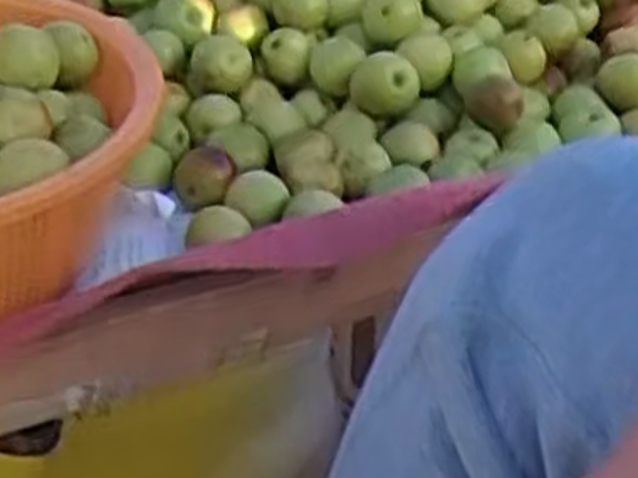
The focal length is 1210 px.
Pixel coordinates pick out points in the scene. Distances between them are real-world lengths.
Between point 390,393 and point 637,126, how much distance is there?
1.063 feet

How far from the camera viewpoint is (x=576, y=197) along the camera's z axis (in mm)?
413

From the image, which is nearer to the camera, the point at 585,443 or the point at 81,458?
the point at 585,443

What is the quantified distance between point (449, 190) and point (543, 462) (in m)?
0.218

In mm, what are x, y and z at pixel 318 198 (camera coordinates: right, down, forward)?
(-1, -20, 609)

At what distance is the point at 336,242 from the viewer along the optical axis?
0.558 m

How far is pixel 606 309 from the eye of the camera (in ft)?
1.267

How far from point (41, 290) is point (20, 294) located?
1.2cm

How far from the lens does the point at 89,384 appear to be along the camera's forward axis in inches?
20.96

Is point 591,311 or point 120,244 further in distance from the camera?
point 120,244

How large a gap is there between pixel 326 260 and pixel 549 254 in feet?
0.548

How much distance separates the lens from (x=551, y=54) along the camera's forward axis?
2.401ft

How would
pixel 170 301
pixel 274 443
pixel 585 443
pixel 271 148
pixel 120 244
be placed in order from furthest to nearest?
pixel 274 443 → pixel 271 148 → pixel 120 244 → pixel 170 301 → pixel 585 443

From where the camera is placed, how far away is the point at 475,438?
39.9 cm

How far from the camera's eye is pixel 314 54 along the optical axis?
0.710 metres

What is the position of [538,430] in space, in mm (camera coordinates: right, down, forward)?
(69, 60, 390)

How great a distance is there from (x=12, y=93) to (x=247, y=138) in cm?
16.5

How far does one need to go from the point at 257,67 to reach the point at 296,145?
0.072 m

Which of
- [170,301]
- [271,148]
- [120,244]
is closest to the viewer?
[170,301]

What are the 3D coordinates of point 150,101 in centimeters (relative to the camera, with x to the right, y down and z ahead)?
(-7.7, -6.3, 54.6)

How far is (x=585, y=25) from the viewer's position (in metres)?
0.770

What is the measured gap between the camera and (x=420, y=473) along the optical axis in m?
0.424

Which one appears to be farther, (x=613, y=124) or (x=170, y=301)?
(x=613, y=124)
